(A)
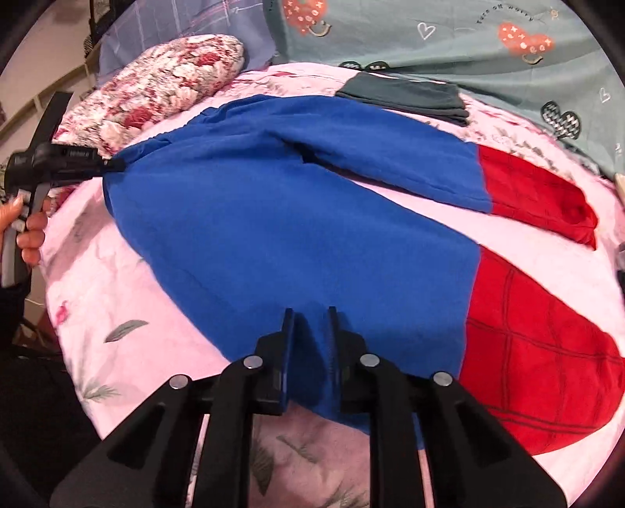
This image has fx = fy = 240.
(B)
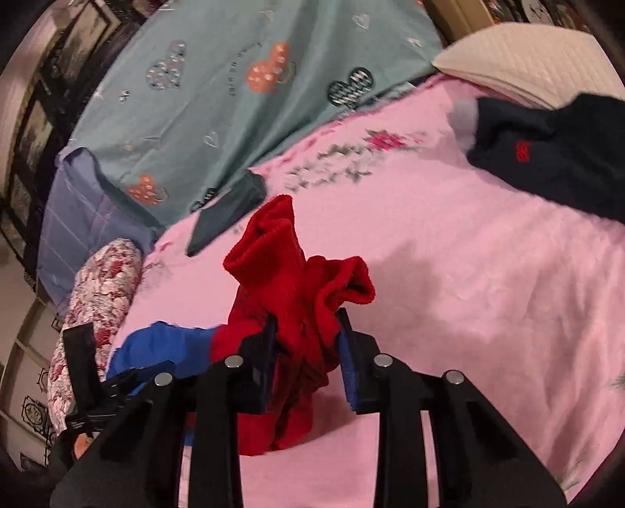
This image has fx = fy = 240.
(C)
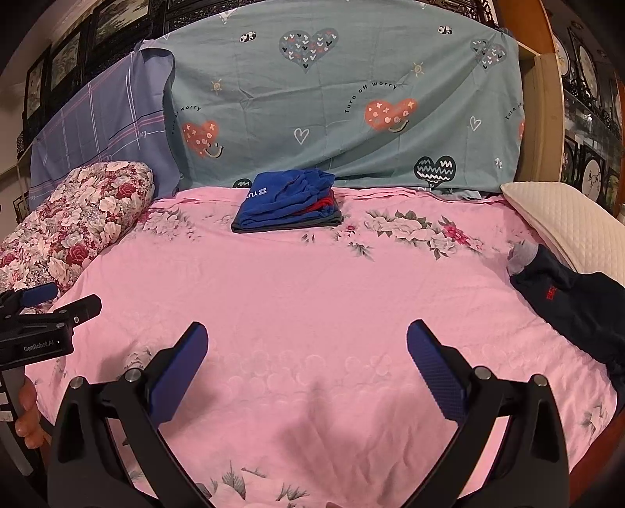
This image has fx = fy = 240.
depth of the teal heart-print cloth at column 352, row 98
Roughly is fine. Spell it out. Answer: Fifty-seven centimetres
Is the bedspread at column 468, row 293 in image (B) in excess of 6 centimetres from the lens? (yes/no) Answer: Yes
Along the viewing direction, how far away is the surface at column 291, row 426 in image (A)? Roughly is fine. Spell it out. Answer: Nine centimetres
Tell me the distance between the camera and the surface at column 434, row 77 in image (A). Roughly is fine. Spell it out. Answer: Forty-one centimetres
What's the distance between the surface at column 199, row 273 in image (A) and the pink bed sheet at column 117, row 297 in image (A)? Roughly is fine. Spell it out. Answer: Eight centimetres
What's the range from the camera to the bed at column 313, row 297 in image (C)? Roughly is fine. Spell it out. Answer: Thirty-five centimetres
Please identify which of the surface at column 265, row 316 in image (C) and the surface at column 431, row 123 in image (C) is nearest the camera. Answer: The surface at column 265, row 316 in image (C)
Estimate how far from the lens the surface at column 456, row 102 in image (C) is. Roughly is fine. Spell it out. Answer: Fifty-two centimetres
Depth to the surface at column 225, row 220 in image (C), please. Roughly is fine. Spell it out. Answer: Fifty-eight centimetres
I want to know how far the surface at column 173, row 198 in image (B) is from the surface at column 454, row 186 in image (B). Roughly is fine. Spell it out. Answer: Eighty-three centimetres
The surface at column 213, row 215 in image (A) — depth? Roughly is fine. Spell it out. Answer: Sixteen centimetres
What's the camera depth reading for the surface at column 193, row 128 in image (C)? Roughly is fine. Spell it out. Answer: Sixty-four centimetres
